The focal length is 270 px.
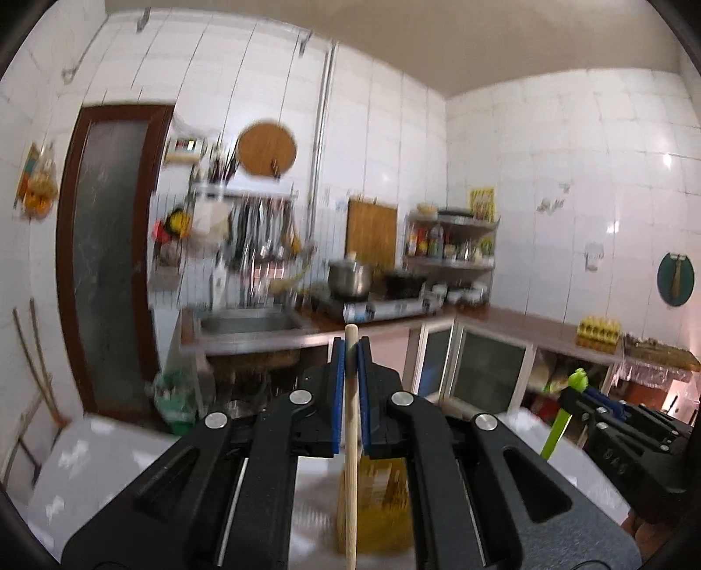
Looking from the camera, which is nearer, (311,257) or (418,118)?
(311,257)

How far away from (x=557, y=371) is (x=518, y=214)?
3.908 feet

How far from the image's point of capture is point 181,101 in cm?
105.5

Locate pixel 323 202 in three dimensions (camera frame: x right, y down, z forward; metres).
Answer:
(-0.170, -0.484, 1.654)

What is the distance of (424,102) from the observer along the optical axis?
2.050m

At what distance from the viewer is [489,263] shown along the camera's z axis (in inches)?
74.84

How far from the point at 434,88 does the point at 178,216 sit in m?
2.441

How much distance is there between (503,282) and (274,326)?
5.621 feet

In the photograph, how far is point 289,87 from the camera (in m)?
1.392

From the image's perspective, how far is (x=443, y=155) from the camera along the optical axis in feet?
7.405

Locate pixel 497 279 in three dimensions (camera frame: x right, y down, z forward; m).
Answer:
(1.171, 0.001, 1.932)

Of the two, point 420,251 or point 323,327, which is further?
point 420,251

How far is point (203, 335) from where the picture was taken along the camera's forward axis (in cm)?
92.7

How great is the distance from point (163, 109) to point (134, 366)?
146.3 cm

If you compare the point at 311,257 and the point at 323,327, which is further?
the point at 311,257

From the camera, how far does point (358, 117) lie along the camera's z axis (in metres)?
1.701

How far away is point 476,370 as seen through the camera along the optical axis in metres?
1.502
